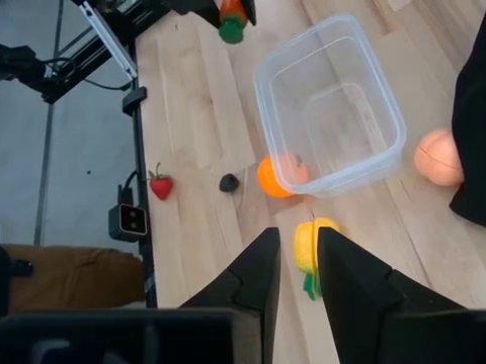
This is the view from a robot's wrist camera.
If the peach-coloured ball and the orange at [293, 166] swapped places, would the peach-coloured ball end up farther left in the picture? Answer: Yes.
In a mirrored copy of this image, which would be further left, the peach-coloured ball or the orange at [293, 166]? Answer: The peach-coloured ball.
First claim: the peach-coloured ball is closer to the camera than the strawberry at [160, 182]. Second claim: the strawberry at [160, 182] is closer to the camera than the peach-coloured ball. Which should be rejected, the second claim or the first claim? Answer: The second claim.
